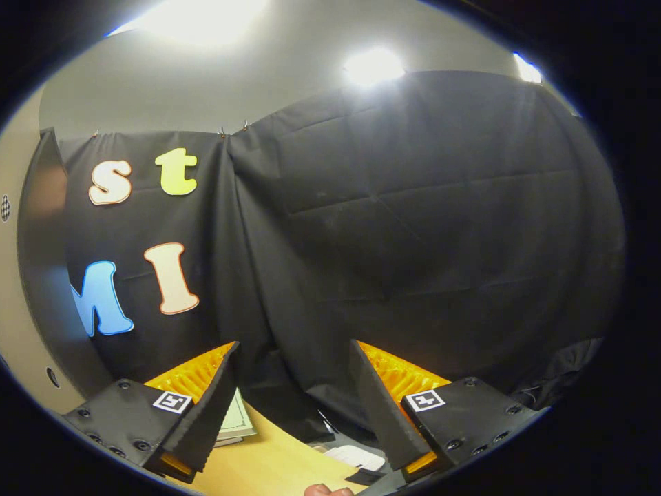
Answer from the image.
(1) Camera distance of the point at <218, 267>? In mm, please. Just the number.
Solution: 745
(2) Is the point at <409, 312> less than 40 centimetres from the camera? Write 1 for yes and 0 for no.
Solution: 0
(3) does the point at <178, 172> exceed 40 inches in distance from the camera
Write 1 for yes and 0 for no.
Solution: 0
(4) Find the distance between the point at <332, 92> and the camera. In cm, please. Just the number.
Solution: 66.5
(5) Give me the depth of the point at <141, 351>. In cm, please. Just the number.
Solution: 44.4
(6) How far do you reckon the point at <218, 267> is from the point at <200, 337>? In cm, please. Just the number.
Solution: 31.6
